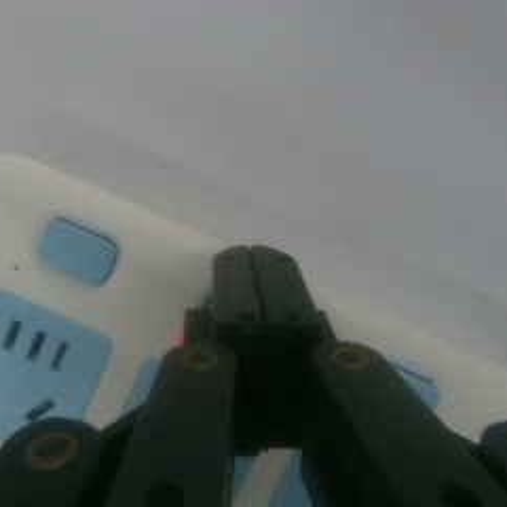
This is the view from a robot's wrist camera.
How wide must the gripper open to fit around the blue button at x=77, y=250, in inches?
0.5 in.
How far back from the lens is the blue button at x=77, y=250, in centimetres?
10.9 cm.
